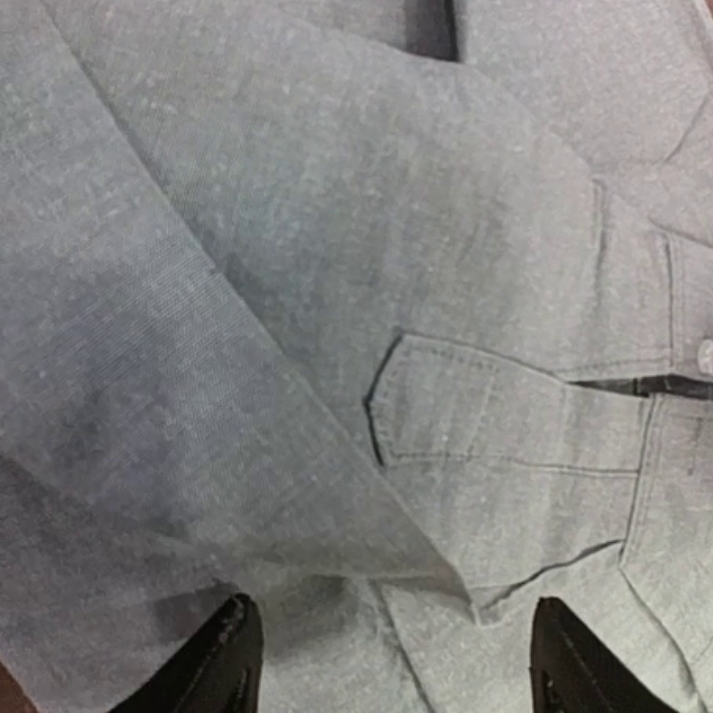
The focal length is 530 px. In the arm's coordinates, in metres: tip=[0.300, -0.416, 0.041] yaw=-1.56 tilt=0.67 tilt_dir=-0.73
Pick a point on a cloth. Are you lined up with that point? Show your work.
Cloth: pixel (263, 292)
Going straight down, the gripper lands at: (349, 587)
Error right in the picture ~ -0.022 m
Error up in the picture ~ 0.064 m
Picture right, in the arm's axes = (cos(yaw), sin(yaw)) = (cos(-1.56), sin(-1.56)) = (0.011, -1.000)
Picture up, in the arm's axes = (-sin(yaw), cos(yaw)) = (1.000, 0.011)
Move = error right * picture right + error up * picture up = -0.022 * (0.011, -1.000) + 0.064 * (1.000, 0.011) = (0.064, 0.023) m
Goal = tip + move = (0.300, -0.416) + (0.064, 0.023) = (0.364, -0.393) m
Length of the move = sqrt(0.064**2 + 0.023**2) = 0.068 m
Lined up (within 0.02 m)? 0.068 >= 0.02, so no
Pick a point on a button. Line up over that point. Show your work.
Button: pixel (707, 351)
Going straight down, the gripper lands at: (349, 587)
Error right in the picture ~ 0.127 m
Error up in the picture ~ 0.058 m
Picture right, in the arm's axes = (cos(yaw), sin(yaw)) = (cos(-1.56), sin(-1.56)) = (0.011, -1.000)
Picture up, in the arm's axes = (-sin(yaw), cos(yaw)) = (1.000, 0.011)
Move = error right * picture right + error up * picture up = 0.127 * (0.011, -1.000) + 0.058 * (1.000, 0.011) = (0.059, -0.126) m
Goal = tip + move = (0.300, -0.416) + (0.059, -0.126) = (0.359, -0.542) m
Length of the move = sqrt(0.059**2 + (-0.126)**2) = 0.139 m
Lined up to begin with (within 0.02 m)? 0.139 >= 0.02, so no
